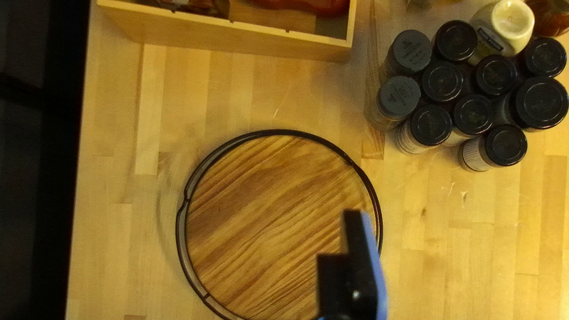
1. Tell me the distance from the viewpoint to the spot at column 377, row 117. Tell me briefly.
The depth of the spot at column 377, row 117 is 60.9 centimeters.
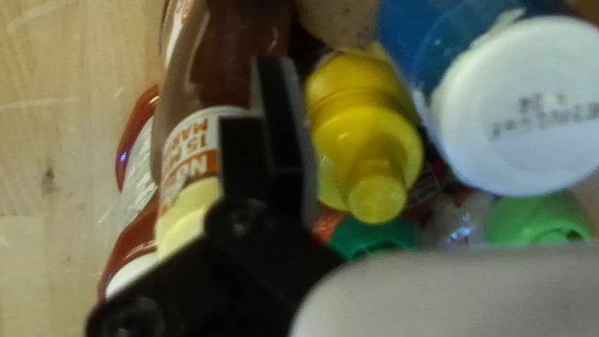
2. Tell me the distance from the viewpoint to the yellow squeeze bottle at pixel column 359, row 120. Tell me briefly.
The depth of the yellow squeeze bottle at pixel column 359, row 120 is 24.1 centimeters.
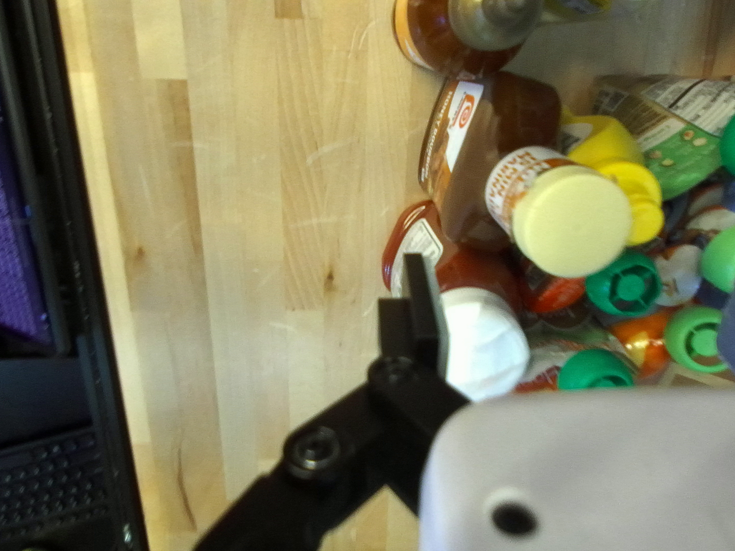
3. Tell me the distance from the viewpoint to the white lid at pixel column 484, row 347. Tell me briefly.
The depth of the white lid at pixel column 484, row 347 is 24.6 centimeters.
